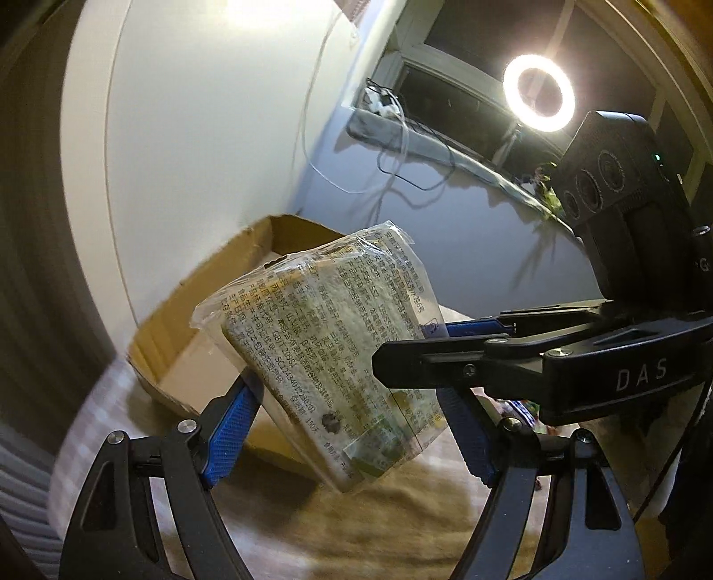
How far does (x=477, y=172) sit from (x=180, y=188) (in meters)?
0.654

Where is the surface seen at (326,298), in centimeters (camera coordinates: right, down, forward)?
(-1.0, 0.1, 10.8)

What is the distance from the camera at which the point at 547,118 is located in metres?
0.559

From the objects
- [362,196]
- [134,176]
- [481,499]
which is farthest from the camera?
[362,196]

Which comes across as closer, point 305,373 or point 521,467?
point 521,467

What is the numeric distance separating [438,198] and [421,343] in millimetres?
667

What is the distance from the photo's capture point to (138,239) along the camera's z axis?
175 mm

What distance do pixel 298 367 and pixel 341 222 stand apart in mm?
700

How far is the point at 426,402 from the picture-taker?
0.381ft

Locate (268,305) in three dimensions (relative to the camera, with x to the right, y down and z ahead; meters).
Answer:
(-0.031, 0.003, 0.099)

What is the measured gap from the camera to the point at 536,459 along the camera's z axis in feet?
0.171

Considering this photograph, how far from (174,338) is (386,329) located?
169 mm

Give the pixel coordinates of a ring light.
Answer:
[538, 93]

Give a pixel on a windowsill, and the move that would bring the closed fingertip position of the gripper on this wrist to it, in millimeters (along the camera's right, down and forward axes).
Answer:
(465, 162), offset (286, -370, 458)

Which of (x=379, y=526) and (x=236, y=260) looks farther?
(x=236, y=260)

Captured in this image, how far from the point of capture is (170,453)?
0.054 meters

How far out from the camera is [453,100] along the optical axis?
3.340ft

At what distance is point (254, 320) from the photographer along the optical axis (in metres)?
0.096

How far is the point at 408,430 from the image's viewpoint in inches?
4.37
